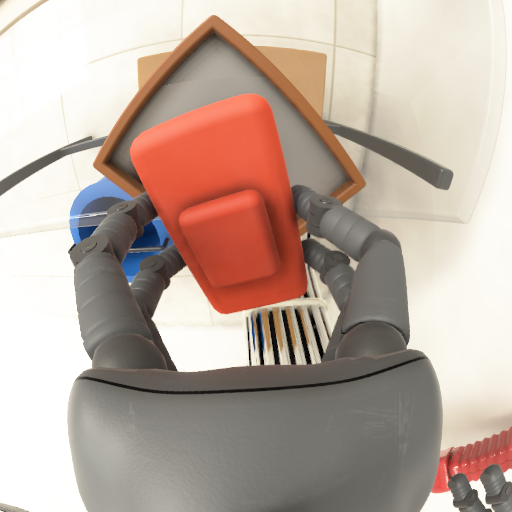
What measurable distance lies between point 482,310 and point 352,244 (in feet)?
1.991

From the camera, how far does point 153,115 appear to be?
16.9 centimetres

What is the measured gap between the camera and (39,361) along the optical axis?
1.116m

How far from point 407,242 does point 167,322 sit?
158.0 centimetres

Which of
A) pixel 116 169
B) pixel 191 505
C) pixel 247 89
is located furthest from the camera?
pixel 116 169

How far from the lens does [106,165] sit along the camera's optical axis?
179mm

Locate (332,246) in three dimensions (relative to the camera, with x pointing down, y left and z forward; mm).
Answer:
(-53, -430, 1236)

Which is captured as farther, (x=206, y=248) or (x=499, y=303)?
(x=499, y=303)

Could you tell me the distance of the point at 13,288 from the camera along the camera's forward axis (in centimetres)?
126.2

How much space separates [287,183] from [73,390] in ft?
0.358

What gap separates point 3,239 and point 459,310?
2.538m

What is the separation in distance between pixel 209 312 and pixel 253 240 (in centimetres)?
149.7

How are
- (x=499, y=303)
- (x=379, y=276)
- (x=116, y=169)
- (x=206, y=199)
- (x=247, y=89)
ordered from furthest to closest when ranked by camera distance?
(x=499, y=303) → (x=116, y=169) → (x=247, y=89) → (x=206, y=199) → (x=379, y=276)

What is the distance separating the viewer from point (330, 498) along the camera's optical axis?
16 millimetres

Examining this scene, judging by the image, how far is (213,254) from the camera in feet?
0.350

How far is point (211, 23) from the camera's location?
0.365 ft

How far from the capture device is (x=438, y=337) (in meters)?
0.509

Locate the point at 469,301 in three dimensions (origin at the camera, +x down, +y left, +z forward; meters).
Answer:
(0.119, -0.560, 0.405)

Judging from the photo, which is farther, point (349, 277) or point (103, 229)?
point (349, 277)

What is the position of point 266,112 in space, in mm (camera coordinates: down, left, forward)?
(-59, -4, 82)

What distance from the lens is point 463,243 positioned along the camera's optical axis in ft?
1.414

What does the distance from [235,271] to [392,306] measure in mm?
79

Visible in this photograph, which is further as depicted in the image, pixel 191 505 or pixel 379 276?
pixel 379 276
